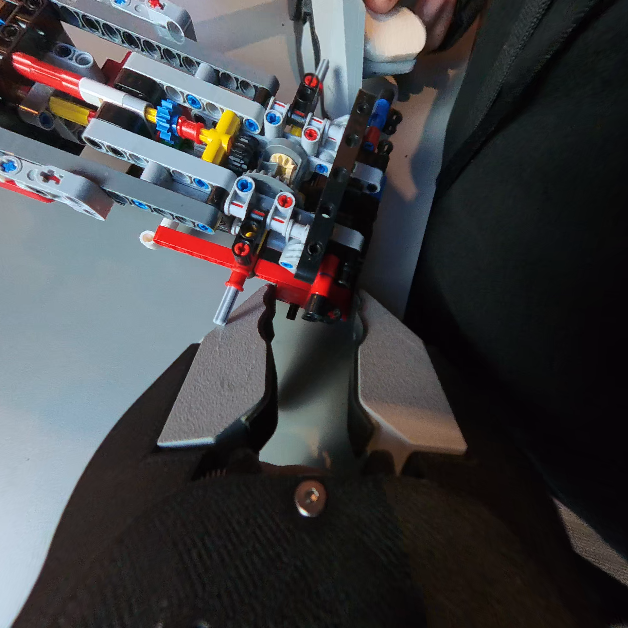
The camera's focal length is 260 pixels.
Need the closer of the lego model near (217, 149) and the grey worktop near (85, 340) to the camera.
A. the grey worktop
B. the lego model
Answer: B
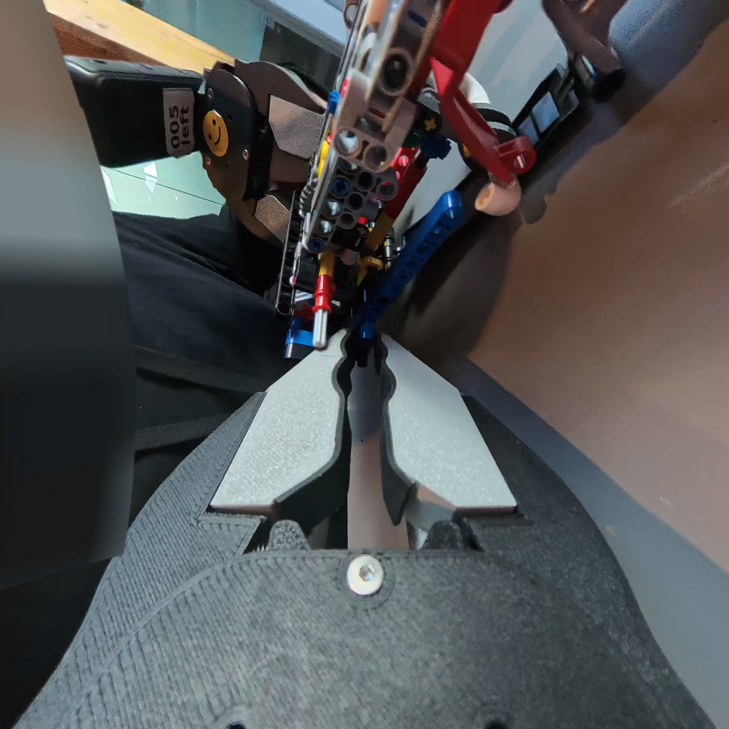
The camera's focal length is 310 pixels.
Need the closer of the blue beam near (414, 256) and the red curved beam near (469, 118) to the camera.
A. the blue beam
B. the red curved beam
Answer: B
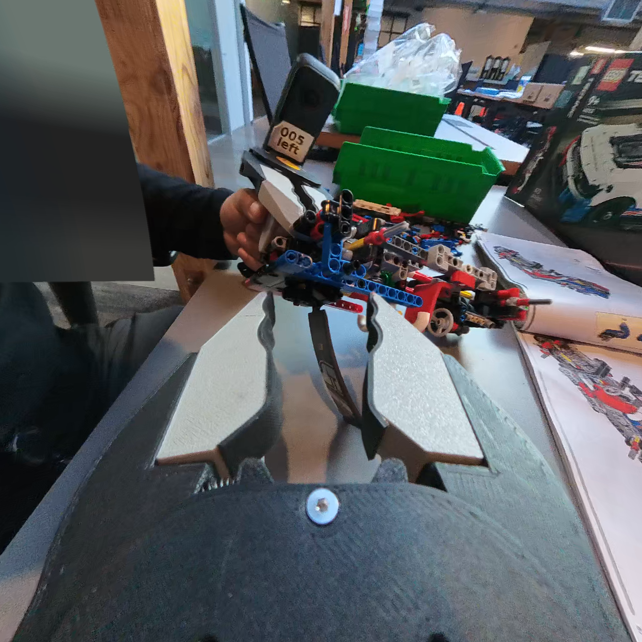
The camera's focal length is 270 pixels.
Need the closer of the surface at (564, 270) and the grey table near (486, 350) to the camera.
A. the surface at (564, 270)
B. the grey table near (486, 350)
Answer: B
